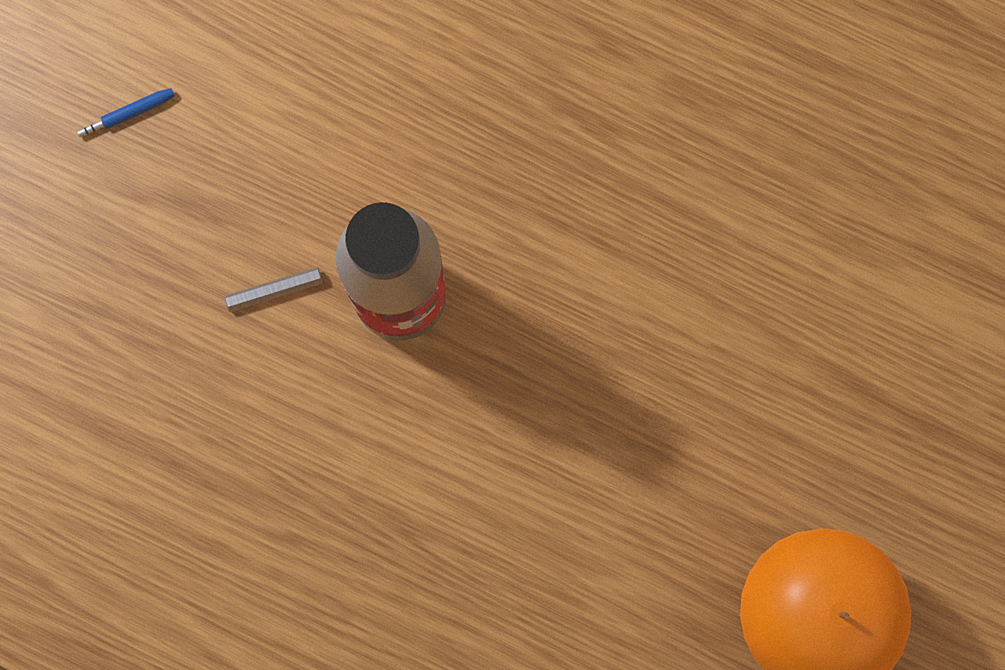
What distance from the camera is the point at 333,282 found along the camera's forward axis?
2.666 ft

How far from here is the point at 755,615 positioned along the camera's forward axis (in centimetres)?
74.1

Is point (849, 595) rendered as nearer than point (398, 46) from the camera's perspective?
Yes

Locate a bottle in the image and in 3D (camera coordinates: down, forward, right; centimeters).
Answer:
(392, 271), at (-2.6, 67.2, -4.5)

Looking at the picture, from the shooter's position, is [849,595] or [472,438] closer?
[849,595]

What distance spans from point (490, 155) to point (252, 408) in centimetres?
17.1

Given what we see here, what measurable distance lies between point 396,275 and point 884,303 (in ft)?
0.877

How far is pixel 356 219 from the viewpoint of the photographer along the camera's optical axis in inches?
26.56

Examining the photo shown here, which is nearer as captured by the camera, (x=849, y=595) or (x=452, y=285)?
(x=849, y=595)

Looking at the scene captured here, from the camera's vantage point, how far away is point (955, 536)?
79.8 cm

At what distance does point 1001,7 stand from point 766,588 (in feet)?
1.066

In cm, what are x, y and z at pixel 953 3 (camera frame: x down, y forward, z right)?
(-16.8, 83.6, 22.8)

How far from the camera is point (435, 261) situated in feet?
2.330

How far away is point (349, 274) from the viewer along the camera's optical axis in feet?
2.306

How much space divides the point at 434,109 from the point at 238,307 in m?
0.139

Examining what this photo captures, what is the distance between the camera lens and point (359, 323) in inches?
31.88

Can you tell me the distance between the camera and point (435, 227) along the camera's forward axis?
0.817m

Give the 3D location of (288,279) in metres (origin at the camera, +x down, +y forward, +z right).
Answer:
(-0.027, 0.805, -0.104)
